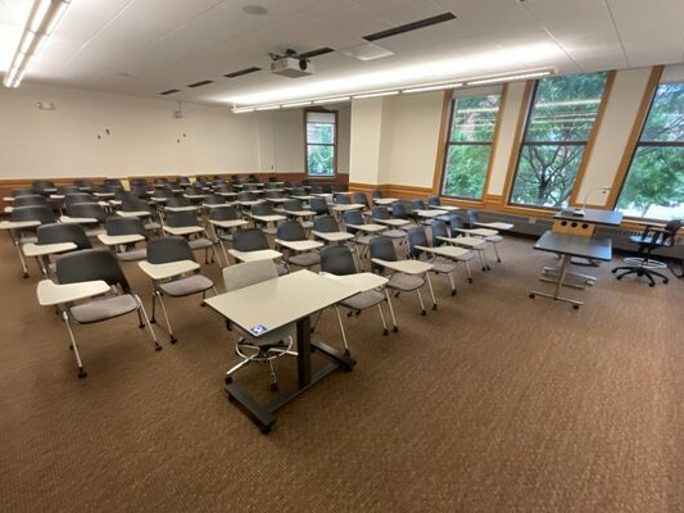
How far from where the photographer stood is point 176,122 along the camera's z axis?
33.2 ft

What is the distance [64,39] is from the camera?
4.39 metres

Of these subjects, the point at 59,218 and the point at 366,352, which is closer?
the point at 366,352

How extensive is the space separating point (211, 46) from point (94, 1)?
1.50 meters

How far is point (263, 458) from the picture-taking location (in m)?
1.86

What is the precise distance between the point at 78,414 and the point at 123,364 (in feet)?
1.75

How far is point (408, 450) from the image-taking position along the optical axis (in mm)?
1925

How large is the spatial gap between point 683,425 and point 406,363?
1969mm

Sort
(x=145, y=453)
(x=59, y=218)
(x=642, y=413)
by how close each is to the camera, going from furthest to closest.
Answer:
(x=59, y=218) > (x=642, y=413) > (x=145, y=453)

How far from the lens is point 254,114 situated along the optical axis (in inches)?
457

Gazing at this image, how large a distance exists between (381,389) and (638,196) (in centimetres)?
698

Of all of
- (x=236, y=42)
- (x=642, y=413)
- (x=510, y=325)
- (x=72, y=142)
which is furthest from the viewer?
(x=72, y=142)

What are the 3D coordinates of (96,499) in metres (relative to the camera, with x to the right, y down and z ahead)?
(-1.28, 1.27, 1.62)

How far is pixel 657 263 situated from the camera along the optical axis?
556 centimetres

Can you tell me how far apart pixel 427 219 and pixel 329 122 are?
7.22 metres

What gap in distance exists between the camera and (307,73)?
4957 mm

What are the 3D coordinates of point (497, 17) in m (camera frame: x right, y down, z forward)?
(1.72, -2.64, 3.37)

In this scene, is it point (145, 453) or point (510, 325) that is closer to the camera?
point (145, 453)

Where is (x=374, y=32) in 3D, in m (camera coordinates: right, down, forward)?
(0.41, -2.84, 3.89)

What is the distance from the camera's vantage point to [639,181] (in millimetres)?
5939

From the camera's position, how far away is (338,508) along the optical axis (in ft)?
5.28

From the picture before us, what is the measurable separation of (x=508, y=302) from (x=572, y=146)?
4.68 m
